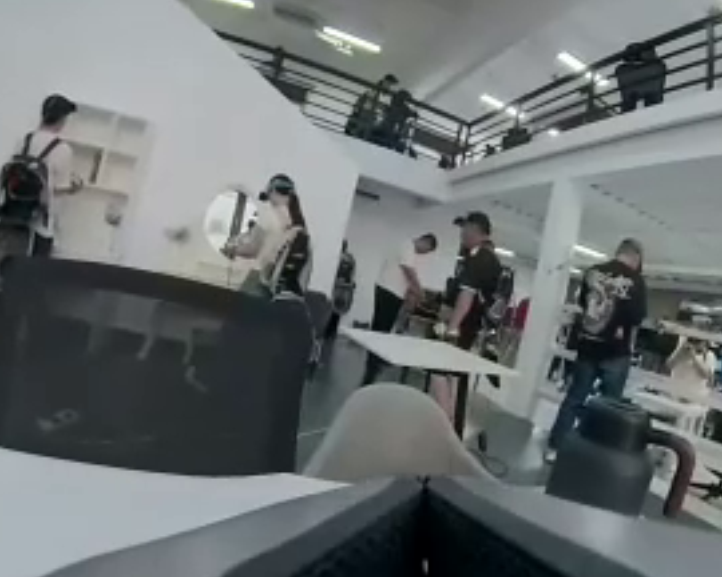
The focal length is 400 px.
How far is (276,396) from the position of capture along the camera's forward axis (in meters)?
0.573

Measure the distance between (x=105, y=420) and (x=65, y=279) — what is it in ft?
0.666

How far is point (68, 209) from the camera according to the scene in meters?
2.909

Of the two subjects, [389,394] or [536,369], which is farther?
[536,369]

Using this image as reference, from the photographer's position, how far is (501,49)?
5147 mm

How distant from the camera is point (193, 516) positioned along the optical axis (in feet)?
1.359

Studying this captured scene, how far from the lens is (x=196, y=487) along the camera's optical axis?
0.473m

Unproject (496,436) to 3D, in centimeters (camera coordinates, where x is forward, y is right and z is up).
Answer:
(299.4, 105.3, -120.0)

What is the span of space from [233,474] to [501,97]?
858.9cm

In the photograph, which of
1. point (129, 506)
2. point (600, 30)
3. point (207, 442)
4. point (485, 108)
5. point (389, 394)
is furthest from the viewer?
point (485, 108)

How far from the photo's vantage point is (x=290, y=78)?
521.0cm

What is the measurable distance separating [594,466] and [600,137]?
319.2cm

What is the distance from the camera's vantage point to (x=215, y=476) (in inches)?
19.87

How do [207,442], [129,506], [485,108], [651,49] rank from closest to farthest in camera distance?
[129,506]
[207,442]
[651,49]
[485,108]

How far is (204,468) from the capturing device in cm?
50.5

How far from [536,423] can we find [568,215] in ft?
6.340

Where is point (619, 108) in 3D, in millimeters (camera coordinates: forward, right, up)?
(3147, 2400, 1741)

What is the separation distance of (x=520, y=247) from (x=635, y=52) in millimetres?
3485

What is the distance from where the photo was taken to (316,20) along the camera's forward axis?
22.821 feet

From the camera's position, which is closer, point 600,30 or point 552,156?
point 552,156

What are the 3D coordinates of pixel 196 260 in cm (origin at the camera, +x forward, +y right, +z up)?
(326.6, -135.2, 22.6)

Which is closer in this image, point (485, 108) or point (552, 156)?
point (552, 156)

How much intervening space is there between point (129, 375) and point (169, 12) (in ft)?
12.299
